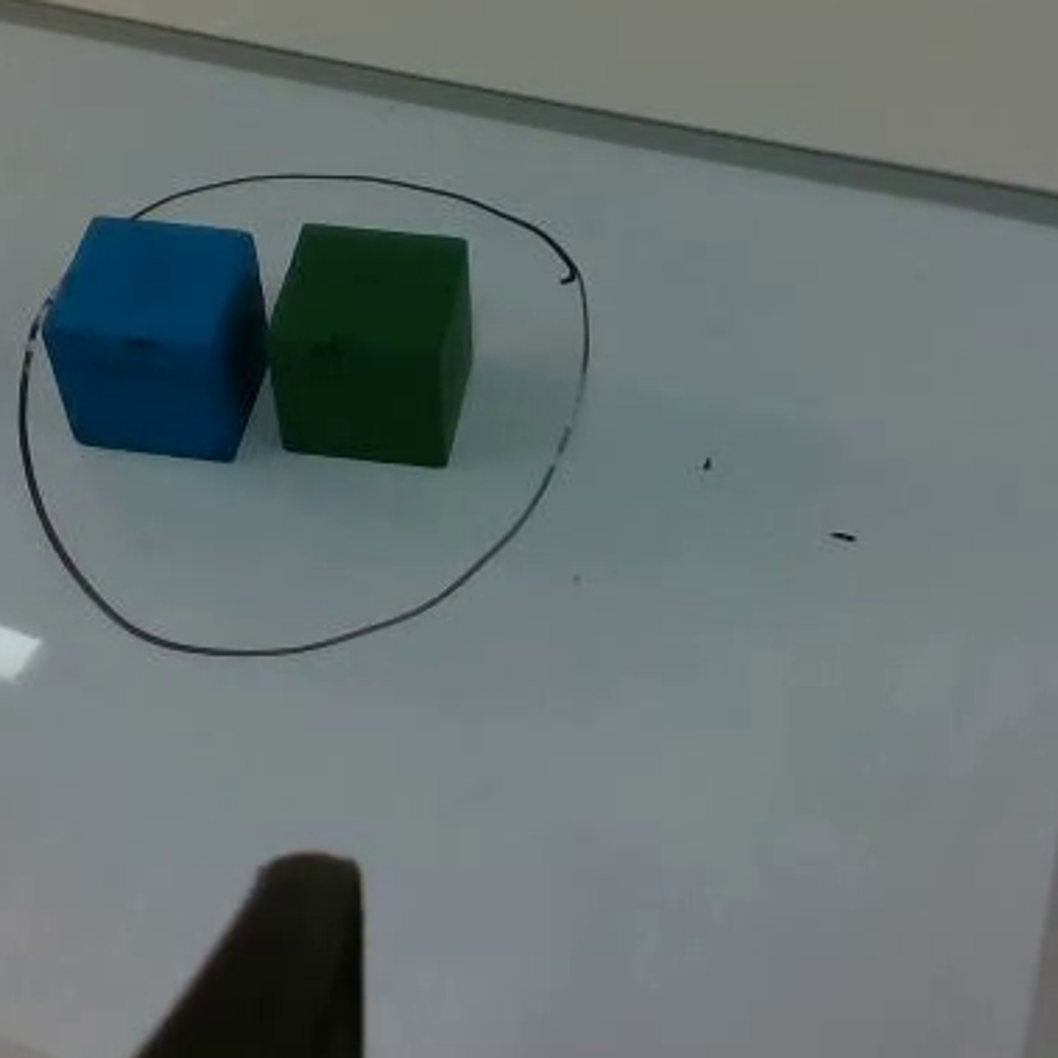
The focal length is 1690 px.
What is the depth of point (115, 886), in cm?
41.9
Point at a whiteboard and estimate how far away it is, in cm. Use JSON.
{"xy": [713, 799], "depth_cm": 42.8}
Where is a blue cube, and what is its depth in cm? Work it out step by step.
Location: (154, 322)
Edge pixels: (142, 452), (167, 224)
Span in the image = sqrt((167 - 142)^2 + (452 - 224)^2) = 229 px
True span: about 6.8 cm
Distance from the camera = focal length * true span / span in the image = 1690 * 6.8 / 229 = 50.2 cm
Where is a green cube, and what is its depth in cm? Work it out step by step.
Location: (372, 350)
Edge pixels: (360, 456), (381, 234)
Span in the image = sqrt((381 - 360)^2 + (456 - 234)^2) = 223 px
True span: about 6.5 cm
Distance from the camera = focal length * true span / span in the image = 1690 * 6.5 / 223 = 49.3 cm
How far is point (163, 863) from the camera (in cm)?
42.2
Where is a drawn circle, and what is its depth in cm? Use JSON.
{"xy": [515, 224], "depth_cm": 58.1}
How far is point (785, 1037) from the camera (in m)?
0.387
